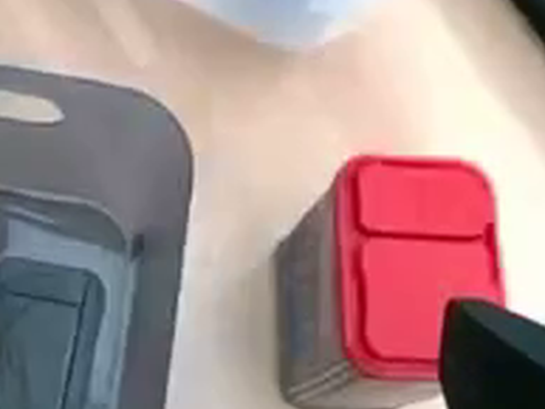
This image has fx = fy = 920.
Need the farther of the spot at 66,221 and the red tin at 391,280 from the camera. It's the spot at 66,221.
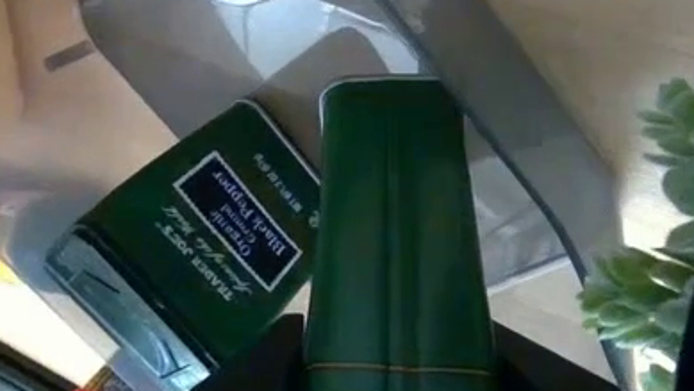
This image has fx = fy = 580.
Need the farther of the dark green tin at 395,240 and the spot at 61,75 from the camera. It's the spot at 61,75.
